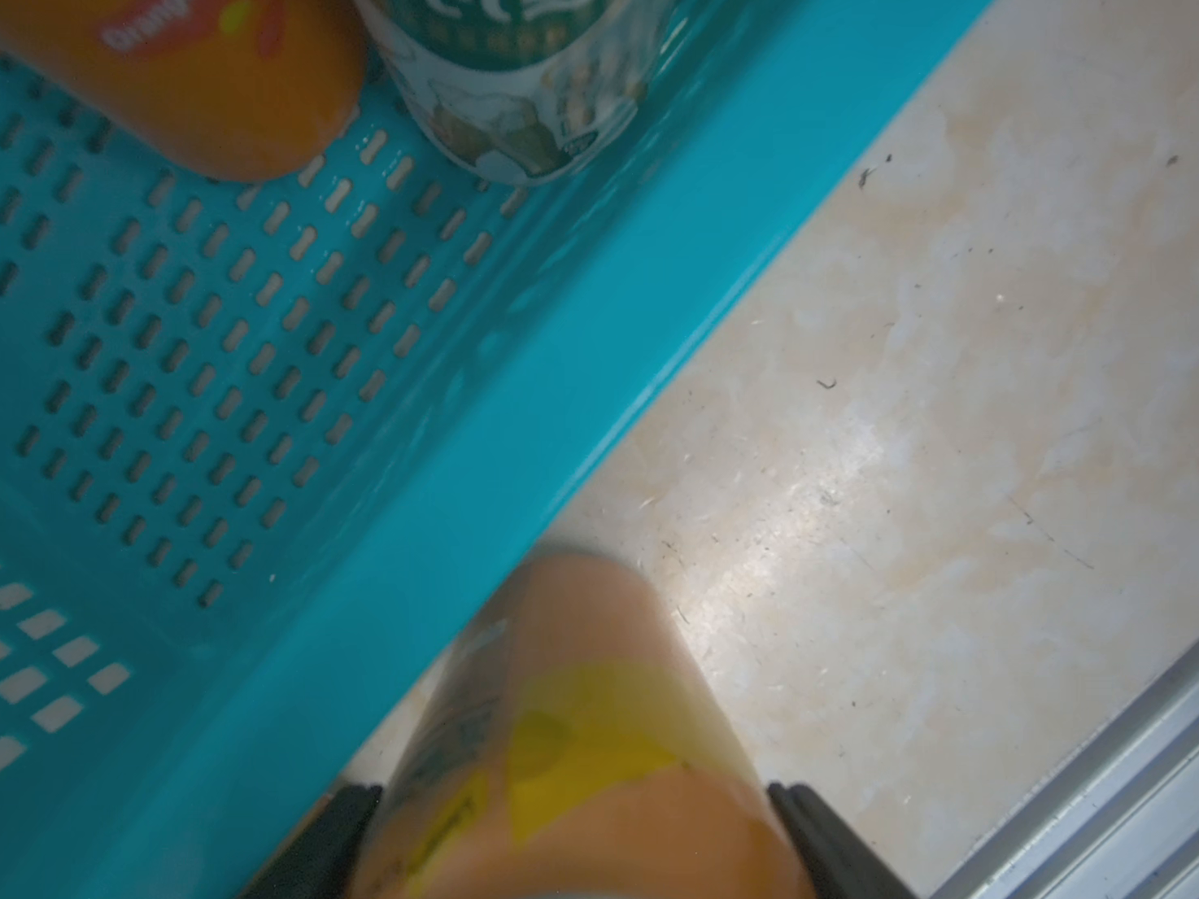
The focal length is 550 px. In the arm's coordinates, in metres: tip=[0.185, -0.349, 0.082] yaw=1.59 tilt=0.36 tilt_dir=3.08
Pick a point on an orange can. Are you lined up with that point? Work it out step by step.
Orange can: pixel (574, 818)
Where the gripper would land: (550, 640)
Offset right in the image ≈ 0.001 m
Offset up in the image ≈ 0.021 m (measured parallel to the ground, though from here the point appears below the landing spot)
Image right, in the arm's axes = (cos(yaw), sin(yaw)) = (cos(1.59), sin(1.59)) = (-0.019, 1.000)
Image up, in the arm's axes = (-sin(yaw), cos(yaw)) = (-1.000, -0.019)
Move = offset right × image right + offset up × image up = 0.001 × (-0.019, 1.000) + 0.021 × (-1.000, -0.019) = (-0.021, 0.001) m
Target = tip + move = (0.185, -0.349) + (-0.021, 0.001) = (0.164, -0.348) m
Distance to move = √((-0.021)² + 0.001²) = 0.021 m
Lined up (within 0.02 m)? 0.021 ≥ 0.02, so no
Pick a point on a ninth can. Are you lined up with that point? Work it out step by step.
Ninth can: pixel (520, 58)
Where the gripper would land: (550, 640)
Offset right in the image ≈ -0.005 m
Offset up in the image ≈ 0.111 m
Image right, in the arm's axes = (cos(yaw), sin(yaw)) = (cos(1.59), sin(1.59)) = (-0.019, 1.000)
Image up, in the arm's axes = (-sin(yaw), cos(yaw)) = (-1.000, -0.019)
Move = offset right × image right + offset up × image up = -0.005 × (-0.019, 1.000) + 0.111 × (-1.000, -0.019) = (-0.111, -0.007) m
Target = tip + move = (0.185, -0.349) + (-0.111, -0.007) = (0.074, -0.356) m
Distance to move = √((-0.111)² + (-0.007)²) = 0.111 m
Lined up (within 0.02 m)? 0.111 ≥ 0.02, so no
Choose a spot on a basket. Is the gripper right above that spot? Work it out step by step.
Basket: pixel (173, 431)
Where the gripper would land: (550, 640)
Offset right in the image ≈ -0.103 m
Offset up in the image ≈ 0.059 m
Image right, in the arm's axes = (cos(yaw), sin(yaw)) = (cos(1.59), sin(1.59)) = (-0.019, 1.000)
Image up, in the arm's axes = (-sin(yaw), cos(yaw)) = (-1.000, -0.019)
Move = offset right × image right + offset up × image up = -0.103 × (-0.019, 1.000) + 0.059 × (-1.000, -0.019) = (-0.057, -0.104) m
Target = tip + move = (0.185, -0.349) + (-0.057, -0.104) = (0.128, -0.453) m
Distance to move = √((-0.057)² + (-0.104)²) = 0.119 m
Lined up (within 0.02 m)? 0.119 ≥ 0.02, so no
